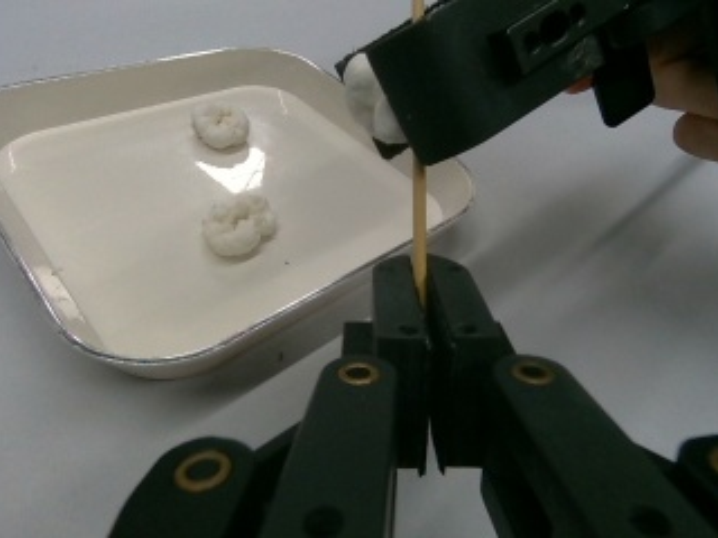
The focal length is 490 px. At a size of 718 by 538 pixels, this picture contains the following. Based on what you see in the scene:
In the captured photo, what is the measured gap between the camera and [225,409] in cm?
12.8

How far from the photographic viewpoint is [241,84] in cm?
24.5

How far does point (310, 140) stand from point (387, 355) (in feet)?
0.54

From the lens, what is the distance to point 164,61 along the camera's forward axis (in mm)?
219

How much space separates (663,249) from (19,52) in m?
0.32

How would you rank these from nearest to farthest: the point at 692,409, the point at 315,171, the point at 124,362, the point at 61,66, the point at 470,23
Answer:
the point at 470,23
the point at 124,362
the point at 692,409
the point at 315,171
the point at 61,66

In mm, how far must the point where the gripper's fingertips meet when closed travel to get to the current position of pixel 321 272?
57

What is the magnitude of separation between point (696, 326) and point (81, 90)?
25.8 centimetres

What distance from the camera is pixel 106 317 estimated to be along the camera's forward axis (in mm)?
140

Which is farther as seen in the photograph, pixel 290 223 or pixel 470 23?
pixel 290 223

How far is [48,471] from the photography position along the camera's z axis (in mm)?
111

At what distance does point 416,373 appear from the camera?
73 millimetres

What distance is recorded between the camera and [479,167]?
233 millimetres

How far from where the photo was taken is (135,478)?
113 mm

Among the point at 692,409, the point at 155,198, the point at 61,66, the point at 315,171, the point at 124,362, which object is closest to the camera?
the point at 124,362

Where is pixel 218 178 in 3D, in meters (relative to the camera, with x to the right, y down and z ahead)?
(-0.055, -0.036, 0.192)

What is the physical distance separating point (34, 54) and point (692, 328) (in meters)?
0.32

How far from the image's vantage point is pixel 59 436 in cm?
11.7

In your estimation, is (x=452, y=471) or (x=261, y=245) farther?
(x=261, y=245)

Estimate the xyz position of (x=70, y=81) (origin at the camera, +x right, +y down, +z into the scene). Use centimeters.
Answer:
(-11.7, -7.6, 19.8)

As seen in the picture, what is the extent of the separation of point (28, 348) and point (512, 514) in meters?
0.13

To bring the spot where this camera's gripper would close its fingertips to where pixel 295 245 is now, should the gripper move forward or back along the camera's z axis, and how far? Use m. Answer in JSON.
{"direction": "forward", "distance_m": 0.058}

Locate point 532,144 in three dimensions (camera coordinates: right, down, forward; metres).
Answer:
(0.092, -0.066, 0.256)

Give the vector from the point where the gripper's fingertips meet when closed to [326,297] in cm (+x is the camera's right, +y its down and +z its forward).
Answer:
(-2.0, 0.1, 3.1)

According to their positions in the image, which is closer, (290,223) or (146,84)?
(290,223)

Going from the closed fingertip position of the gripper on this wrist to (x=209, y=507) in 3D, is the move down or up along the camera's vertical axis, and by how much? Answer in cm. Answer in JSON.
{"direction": "down", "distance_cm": 1.6}

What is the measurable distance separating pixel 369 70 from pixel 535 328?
106mm
